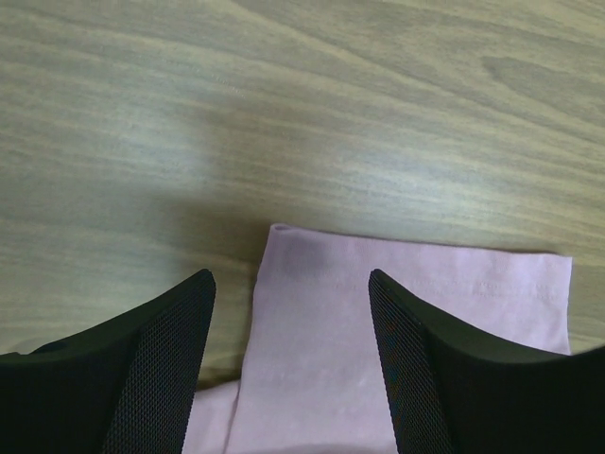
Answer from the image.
Tell me whether the spot at [242, 292] is closer to the camera than the spot at [155, 51]. (Y/N)
Answer: N
How far from the camera would you say the spot at [567, 205] is in cm? Round it.
Answer: 20 centimetres
Give me the direct distance from the spot at [267, 326] to the spot at [369, 406]. (Unit: cm) Round it.
Answer: 8 centimetres
Work out which of the spot at [196, 347] and the spot at [238, 218] is closer to the camera.
Answer: the spot at [196, 347]
How far from the camera would you say the spot at [369, 406] is in cm? Round it.
Answer: 20 centimetres
depth of the spot at [267, 326]
(Unit: cm) Round it.
Answer: 18 centimetres
Find the real distance, not the image one, between the spot at [196, 347] and the spot at [242, 292]. (Unit: cm) Round it.
Answer: 5 centimetres
how far apart the spot at [238, 218] and the spot at [567, 205]
(Unit: cm) Round it.
Answer: 17 centimetres
